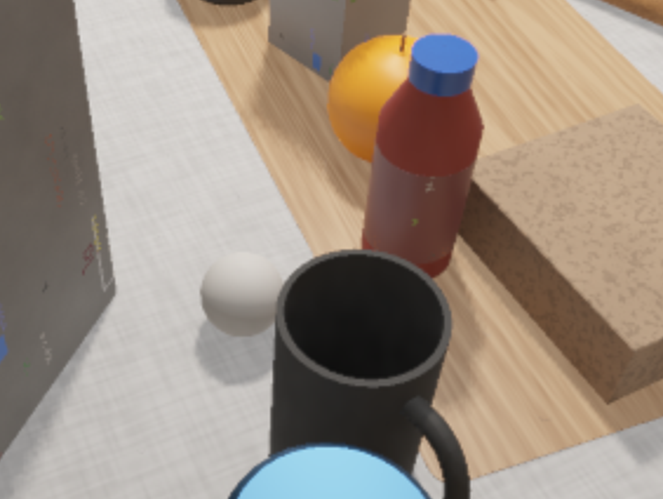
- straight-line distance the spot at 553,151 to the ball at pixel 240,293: 8 in
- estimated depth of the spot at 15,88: 13 in
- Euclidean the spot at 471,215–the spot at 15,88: 10 in
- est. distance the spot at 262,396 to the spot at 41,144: 6 in
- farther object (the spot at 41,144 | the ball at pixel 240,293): the ball at pixel 240,293
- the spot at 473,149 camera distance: 18 in
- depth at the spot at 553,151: 21 in
